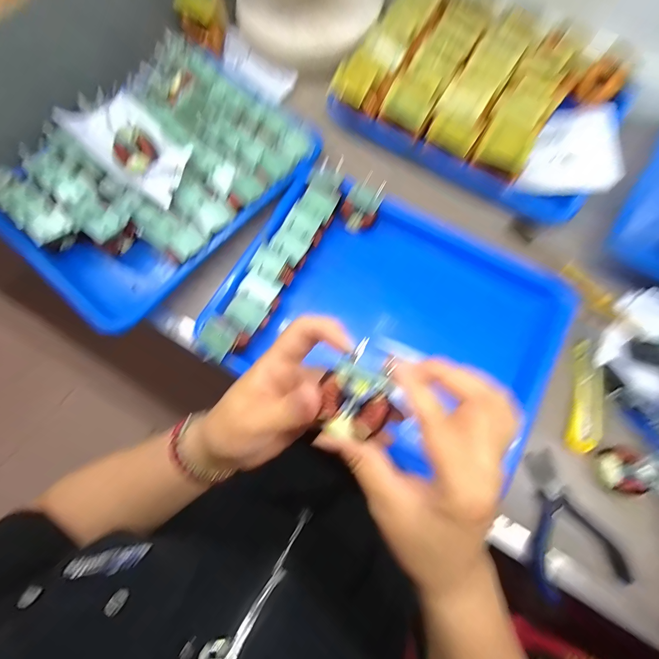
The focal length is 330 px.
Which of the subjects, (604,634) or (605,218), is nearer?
(605,218)

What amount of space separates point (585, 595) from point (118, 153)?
0.613 meters

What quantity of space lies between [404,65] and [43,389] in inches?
58.50

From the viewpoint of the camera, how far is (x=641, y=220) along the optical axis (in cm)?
36.4

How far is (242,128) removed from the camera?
15.36 inches

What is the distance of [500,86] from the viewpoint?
380 millimetres

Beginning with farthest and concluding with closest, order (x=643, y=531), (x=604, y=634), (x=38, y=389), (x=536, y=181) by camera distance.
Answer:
1. (x=38, y=389)
2. (x=604, y=634)
3. (x=536, y=181)
4. (x=643, y=531)

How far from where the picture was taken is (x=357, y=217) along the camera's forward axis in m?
0.376

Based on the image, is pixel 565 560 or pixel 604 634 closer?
pixel 565 560

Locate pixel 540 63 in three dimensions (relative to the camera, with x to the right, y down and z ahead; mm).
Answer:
(248, -313, 391)

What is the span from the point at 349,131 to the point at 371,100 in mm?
41

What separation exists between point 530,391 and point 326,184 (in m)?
0.301

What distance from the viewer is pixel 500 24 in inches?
16.03

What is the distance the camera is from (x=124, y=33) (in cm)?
37.0

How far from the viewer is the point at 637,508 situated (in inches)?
11.86

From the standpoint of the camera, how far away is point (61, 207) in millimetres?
351

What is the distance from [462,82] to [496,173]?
115mm

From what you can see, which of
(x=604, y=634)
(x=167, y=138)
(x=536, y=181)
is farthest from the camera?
(x=604, y=634)

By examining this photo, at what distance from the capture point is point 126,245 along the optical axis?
1.243 feet

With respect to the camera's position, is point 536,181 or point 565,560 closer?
point 565,560

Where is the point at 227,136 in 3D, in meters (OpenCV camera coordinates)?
(-0.115, -0.218, 0.376)

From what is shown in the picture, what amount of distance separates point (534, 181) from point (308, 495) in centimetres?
47.7

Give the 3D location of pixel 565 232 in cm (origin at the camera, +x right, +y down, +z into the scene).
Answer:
(27.2, -11.2, 38.3)
